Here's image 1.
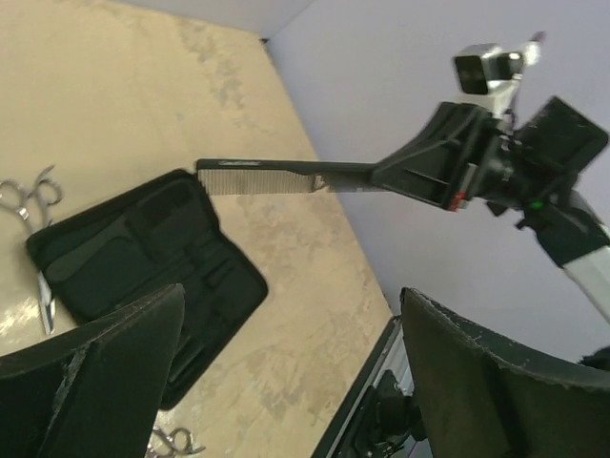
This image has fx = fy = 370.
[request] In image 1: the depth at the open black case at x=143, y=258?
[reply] 41.4 centimetres.
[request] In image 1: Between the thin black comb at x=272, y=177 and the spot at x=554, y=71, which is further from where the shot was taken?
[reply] The spot at x=554, y=71.
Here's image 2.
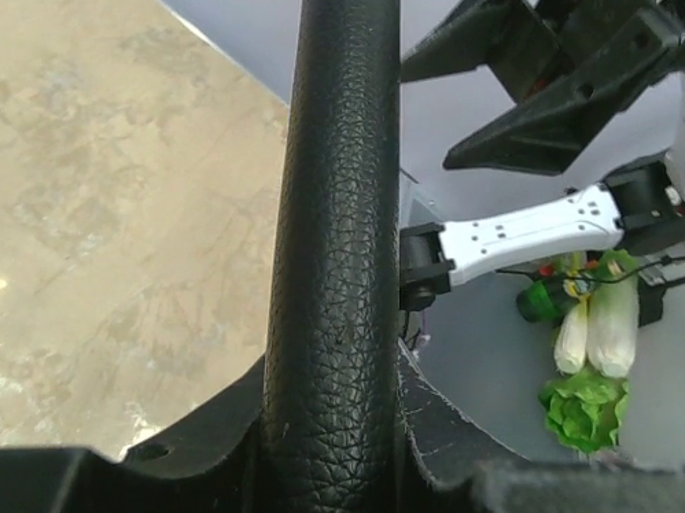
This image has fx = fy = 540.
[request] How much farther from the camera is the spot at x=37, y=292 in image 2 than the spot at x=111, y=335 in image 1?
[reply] 37.3 centimetres.
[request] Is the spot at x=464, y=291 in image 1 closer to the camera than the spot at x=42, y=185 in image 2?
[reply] Nope.
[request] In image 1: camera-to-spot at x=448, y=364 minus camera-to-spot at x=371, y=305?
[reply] -71.0 centimetres.
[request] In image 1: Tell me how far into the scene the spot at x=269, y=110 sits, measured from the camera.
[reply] 74.5 centimetres.
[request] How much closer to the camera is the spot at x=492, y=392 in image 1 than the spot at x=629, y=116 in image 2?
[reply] 67.5 centimetres.
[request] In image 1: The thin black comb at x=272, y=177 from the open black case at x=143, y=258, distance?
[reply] 20.3 centimetres.
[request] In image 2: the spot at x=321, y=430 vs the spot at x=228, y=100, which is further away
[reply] The spot at x=228, y=100.
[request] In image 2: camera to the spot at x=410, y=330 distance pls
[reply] 73.3 centimetres.
